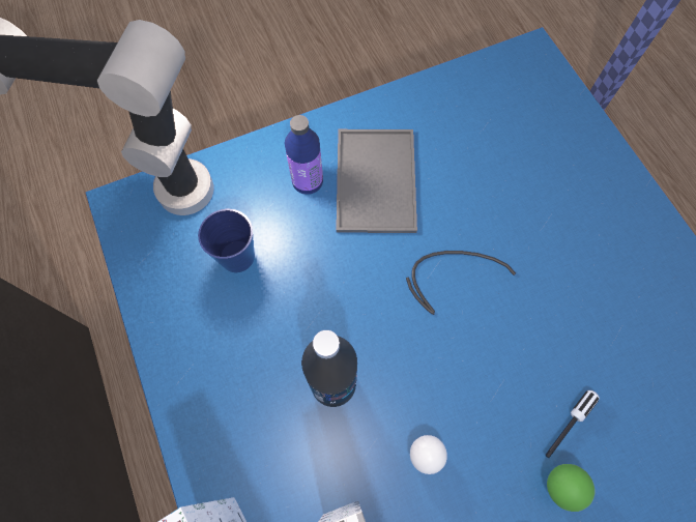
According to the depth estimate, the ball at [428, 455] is 818 mm from the camera.
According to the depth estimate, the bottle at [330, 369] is 691 mm from the camera.
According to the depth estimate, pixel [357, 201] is 1035 mm from the camera.
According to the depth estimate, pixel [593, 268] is 986 mm from the camera.
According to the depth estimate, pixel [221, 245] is 987 mm from the camera.
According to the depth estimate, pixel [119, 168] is 1804 mm from the camera.
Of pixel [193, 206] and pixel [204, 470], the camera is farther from pixel [193, 206].
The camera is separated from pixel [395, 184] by 1047 mm.
